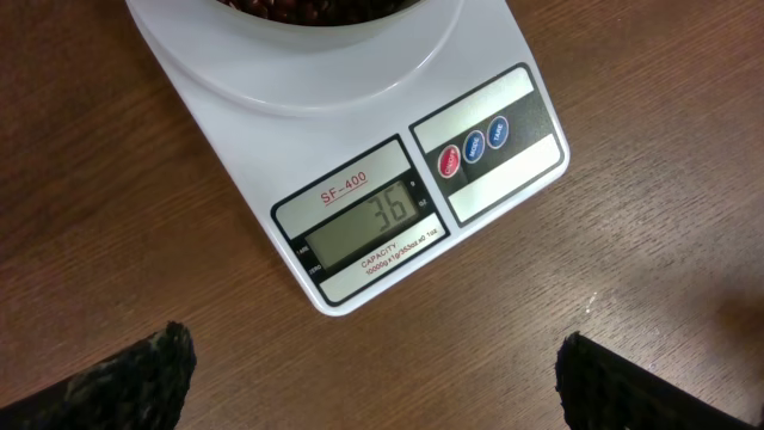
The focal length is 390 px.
For the tool tip to get to the scale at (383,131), move it 0.1 centimeters right, 2.9 centimeters up and 10.4 centimeters forward.
To line the gripper up with the display at (375,219), it needs to move 0.3 centimeters left.
Projected onto the approach axis, the distance from the fingertips to the display at (375,219) comes to 9.1 centimeters.
